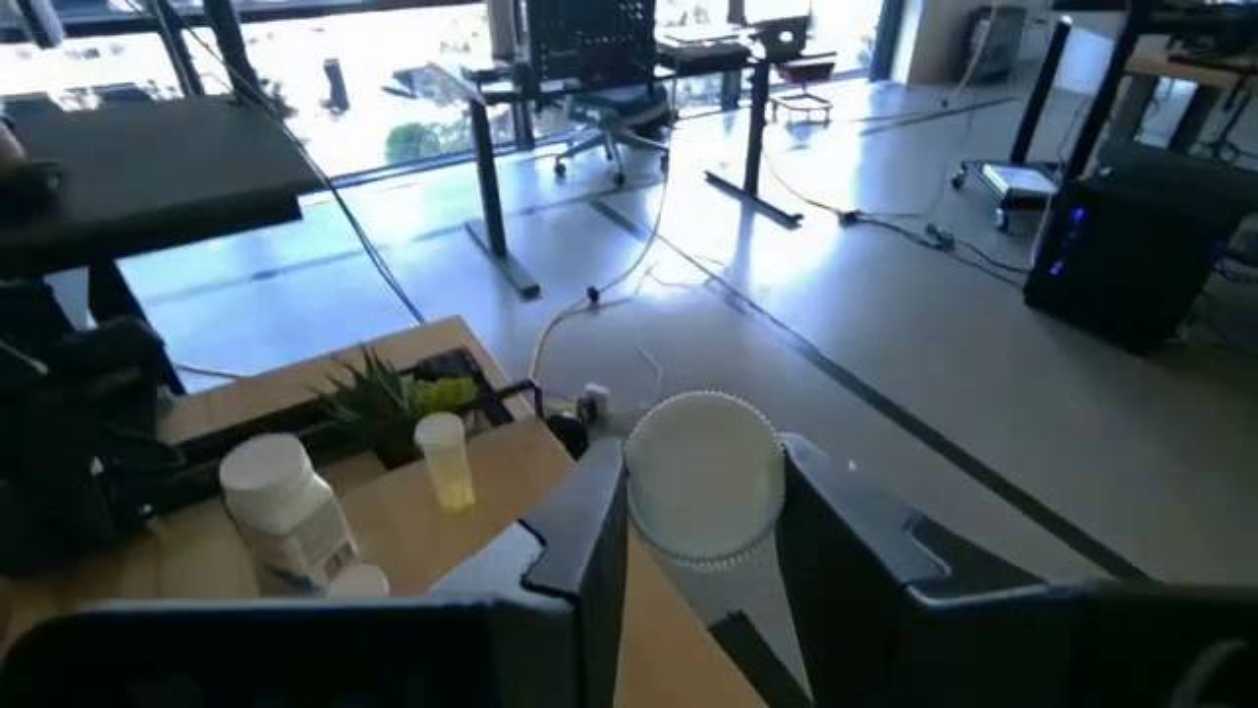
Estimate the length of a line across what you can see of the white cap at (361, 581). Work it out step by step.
Actual size ≈ 2.4 cm
Edge pixels: (333, 581), (386, 581)
Apparent size = 386 - 333 = 53 px
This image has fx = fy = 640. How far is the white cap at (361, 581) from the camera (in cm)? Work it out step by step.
Distance from the camera = focal length × actual size / apparent size = 640 × 2.4 / 53 = 29.0 cm
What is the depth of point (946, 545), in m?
0.068
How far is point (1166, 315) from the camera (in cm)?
219.6
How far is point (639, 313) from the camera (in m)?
2.388
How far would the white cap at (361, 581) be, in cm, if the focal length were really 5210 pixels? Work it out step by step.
Distance from the camera = focal length × actual size / apparent size = 5210 × 2.4 / 53 = 235.9 cm
